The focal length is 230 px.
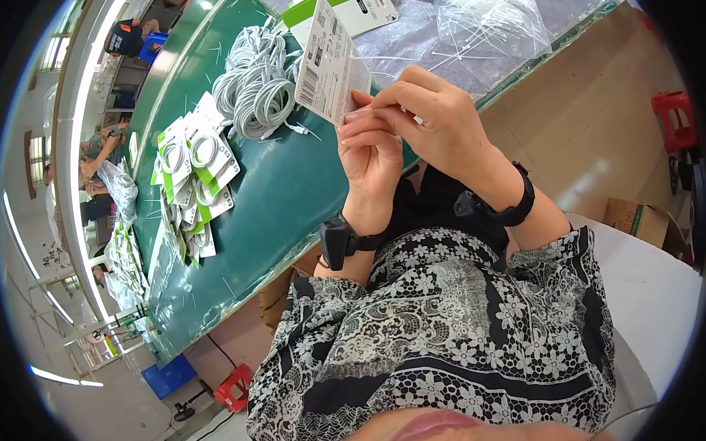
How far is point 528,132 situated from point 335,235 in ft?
3.481

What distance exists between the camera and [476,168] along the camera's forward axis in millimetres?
183

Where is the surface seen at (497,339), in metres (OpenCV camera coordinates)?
(0.132, 0.110, 0.163)

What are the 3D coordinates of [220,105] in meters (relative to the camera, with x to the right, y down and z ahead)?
(-0.259, -0.223, 0.359)

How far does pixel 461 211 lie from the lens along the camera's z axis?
0.867ft

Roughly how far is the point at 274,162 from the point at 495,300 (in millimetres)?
429

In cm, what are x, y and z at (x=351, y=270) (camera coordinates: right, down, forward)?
(-0.3, 7.9, 36.2)

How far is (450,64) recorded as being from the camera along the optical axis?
277 mm

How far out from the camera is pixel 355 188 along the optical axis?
11.44 inches

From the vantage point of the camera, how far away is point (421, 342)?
20.8 centimetres

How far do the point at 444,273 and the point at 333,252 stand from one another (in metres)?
0.142

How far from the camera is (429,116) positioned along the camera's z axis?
0.161 meters

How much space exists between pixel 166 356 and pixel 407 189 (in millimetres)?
2218

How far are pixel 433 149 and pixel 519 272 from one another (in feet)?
0.759

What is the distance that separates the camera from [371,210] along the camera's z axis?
29.4cm

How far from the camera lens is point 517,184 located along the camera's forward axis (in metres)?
0.191

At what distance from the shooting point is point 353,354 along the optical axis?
20.9 centimetres

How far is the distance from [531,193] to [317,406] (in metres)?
0.307
